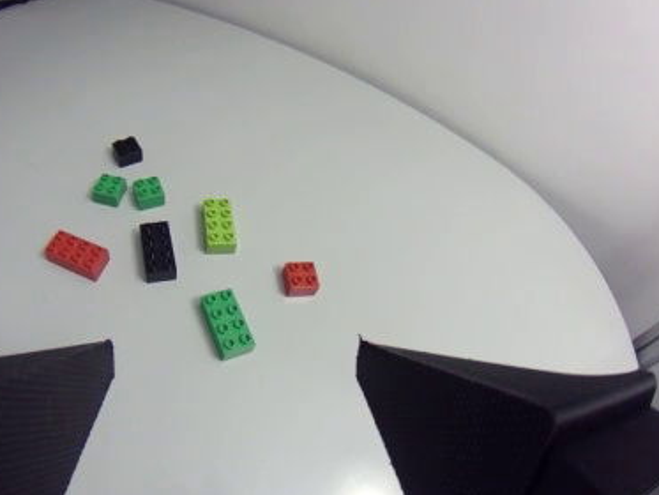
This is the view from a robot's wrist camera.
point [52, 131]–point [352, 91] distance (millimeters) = 522
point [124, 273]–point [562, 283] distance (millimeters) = 647
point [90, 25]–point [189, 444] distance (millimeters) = 818
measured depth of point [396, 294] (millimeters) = 467
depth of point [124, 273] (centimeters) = 37
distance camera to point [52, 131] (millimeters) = 446
